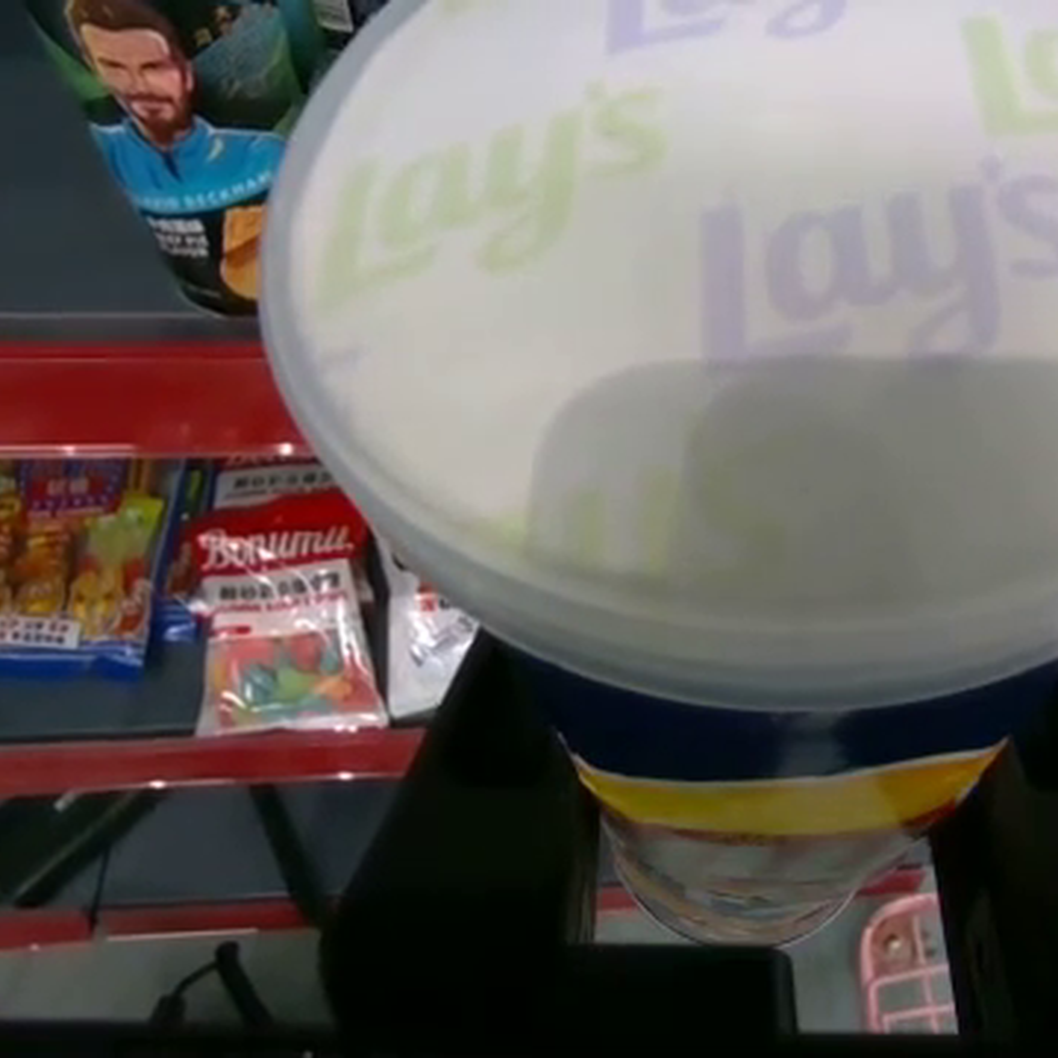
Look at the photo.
Measure the red snack bag at pixel [277, 553] for me, longest side. (in inches) Digits only.

6.4

The red snack bag at pixel [277, 553] width, in inches? Digits only.

4.3

